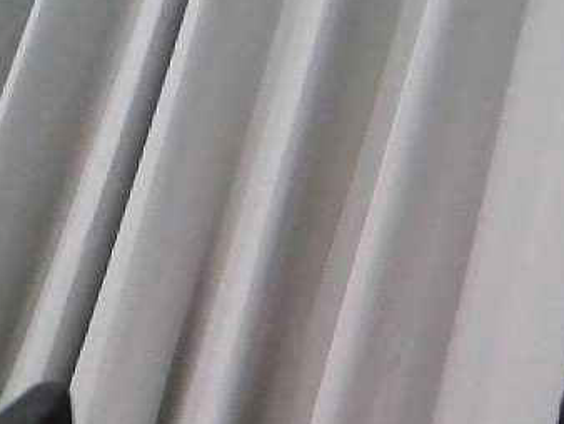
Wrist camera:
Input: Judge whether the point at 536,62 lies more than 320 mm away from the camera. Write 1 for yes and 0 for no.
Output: 1
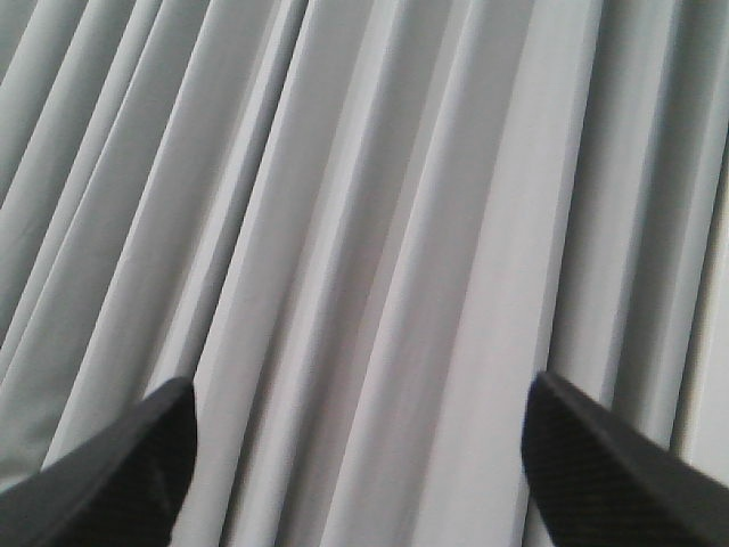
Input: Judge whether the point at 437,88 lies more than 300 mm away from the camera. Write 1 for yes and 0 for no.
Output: 1
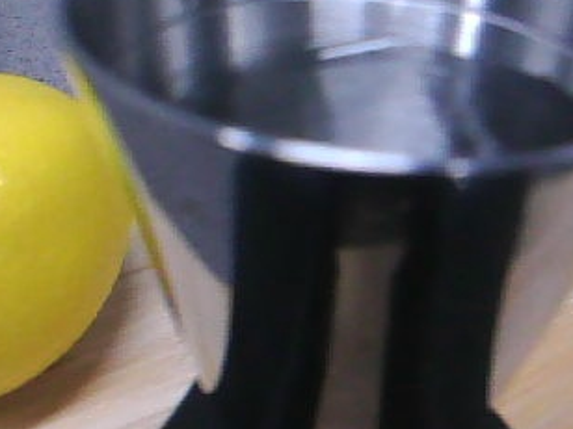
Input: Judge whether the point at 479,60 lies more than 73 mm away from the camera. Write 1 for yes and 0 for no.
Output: 1
